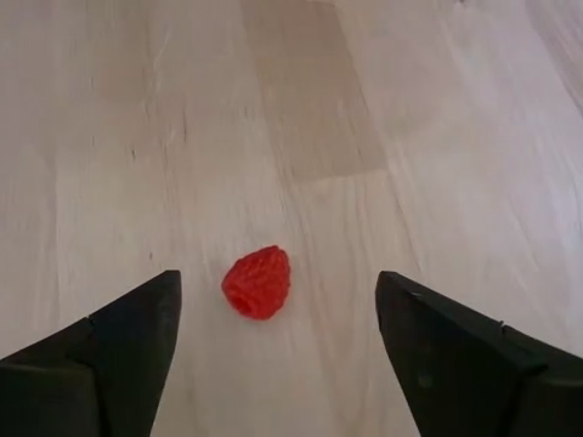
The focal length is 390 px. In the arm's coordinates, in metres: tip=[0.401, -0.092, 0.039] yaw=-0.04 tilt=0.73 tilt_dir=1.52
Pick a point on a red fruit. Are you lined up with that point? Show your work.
Red fruit: at (255, 283)
Going straight down, the gripper lands at: (266, 306)
Gap right in the picture ~ -0.004 m
Gap up in the picture ~ 0.007 m
Picture right, in the arm's axes = (cos(yaw), sin(yaw)) = (cos(-0.04), sin(-0.04)) = (0.999, -0.040)
Picture up, in the arm's axes = (-sin(yaw), cos(yaw)) = (0.040, 0.999)
Move = gap right * picture right + gap up * picture up = -0.004 * (0.999, -0.040) + 0.007 * (0.040, 0.999) = (-0.004, 0.007) m
New position = tip + move = (0.401, -0.092) + (-0.004, 0.007) = (0.397, -0.085) m
Length of the move = sqrt((-0.004)**2 + 0.007**2) = 0.008 m
Lined up (within 0.02 m)? 0.008 < 0.02, so yes
